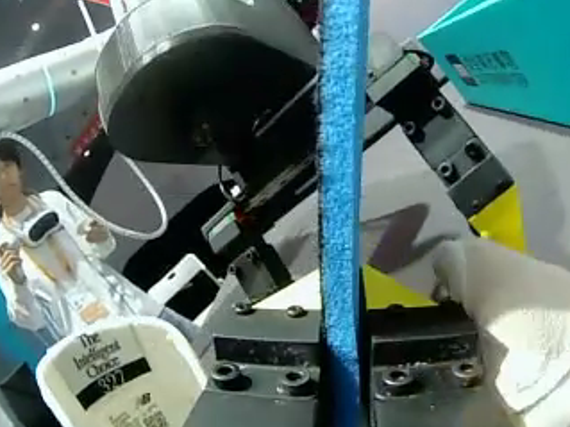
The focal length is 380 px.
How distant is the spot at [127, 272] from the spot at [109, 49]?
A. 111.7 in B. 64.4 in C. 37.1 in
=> A.
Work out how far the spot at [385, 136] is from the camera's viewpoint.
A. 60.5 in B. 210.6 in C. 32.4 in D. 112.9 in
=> C.
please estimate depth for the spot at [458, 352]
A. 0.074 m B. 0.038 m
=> A.
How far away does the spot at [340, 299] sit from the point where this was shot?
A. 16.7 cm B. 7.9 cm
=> B.
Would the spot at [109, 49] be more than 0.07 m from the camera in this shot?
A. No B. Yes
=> B.
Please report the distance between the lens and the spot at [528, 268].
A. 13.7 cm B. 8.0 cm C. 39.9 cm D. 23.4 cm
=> B.
